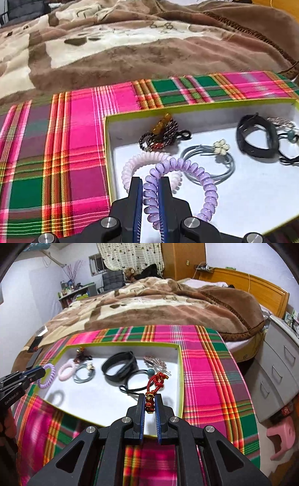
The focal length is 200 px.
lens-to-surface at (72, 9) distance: 100.7 cm
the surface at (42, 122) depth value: 24.7 cm
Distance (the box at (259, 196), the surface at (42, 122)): 27.4 cm
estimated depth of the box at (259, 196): 16.8 cm
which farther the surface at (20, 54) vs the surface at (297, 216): the surface at (20, 54)
